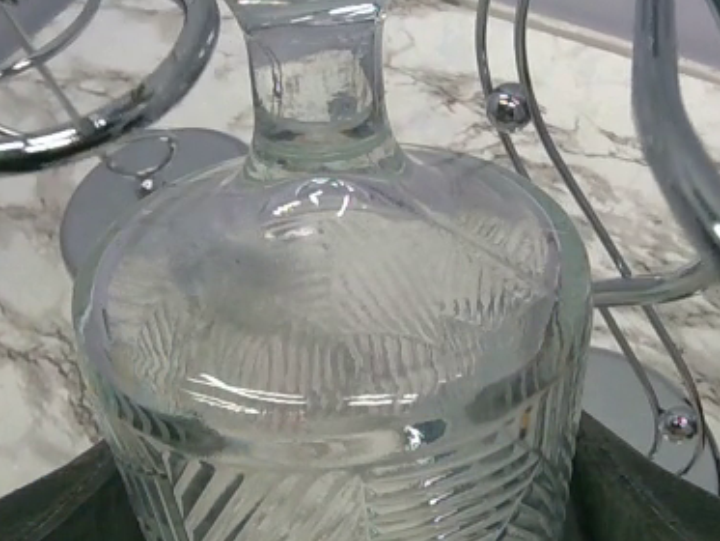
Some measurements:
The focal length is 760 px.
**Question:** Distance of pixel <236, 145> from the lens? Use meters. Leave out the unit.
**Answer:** 0.53

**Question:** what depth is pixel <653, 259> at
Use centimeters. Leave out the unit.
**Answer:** 44

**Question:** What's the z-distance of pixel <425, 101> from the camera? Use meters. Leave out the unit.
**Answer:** 0.55

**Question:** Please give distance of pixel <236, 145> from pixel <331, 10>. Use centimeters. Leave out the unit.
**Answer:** 46

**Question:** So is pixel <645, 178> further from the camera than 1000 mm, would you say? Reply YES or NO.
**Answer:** NO

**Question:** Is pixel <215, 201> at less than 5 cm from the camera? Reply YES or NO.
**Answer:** NO

